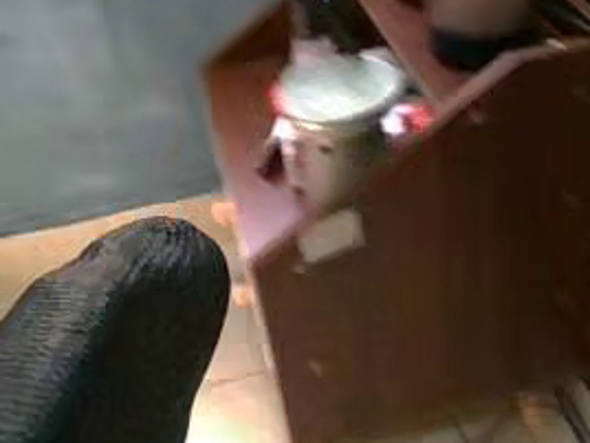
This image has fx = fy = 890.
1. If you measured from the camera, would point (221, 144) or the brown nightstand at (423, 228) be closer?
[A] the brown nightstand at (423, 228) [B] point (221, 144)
A
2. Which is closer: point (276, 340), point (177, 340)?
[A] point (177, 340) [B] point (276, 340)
A
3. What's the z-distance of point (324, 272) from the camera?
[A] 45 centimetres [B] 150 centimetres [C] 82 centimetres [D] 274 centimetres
C
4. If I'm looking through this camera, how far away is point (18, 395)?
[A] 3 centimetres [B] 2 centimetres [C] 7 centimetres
C
